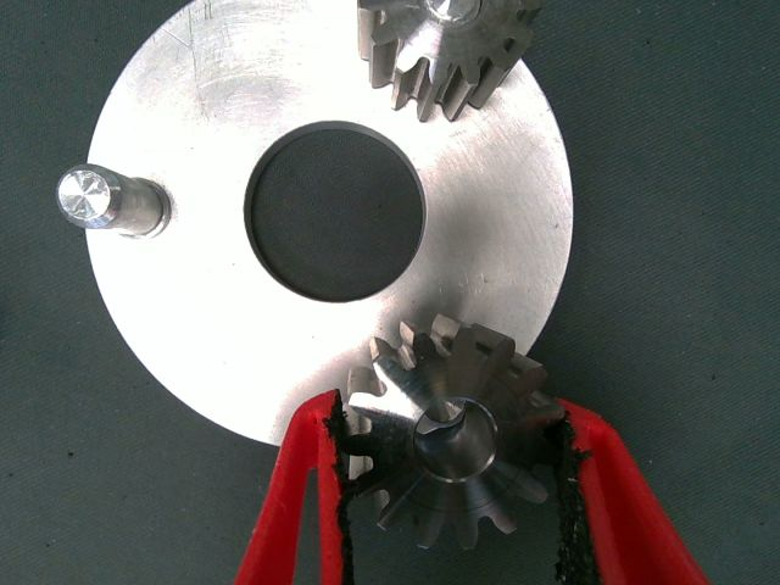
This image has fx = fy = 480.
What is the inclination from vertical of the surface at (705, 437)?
90°.

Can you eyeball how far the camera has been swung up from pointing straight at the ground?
4°.

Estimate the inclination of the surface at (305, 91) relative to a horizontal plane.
3°.

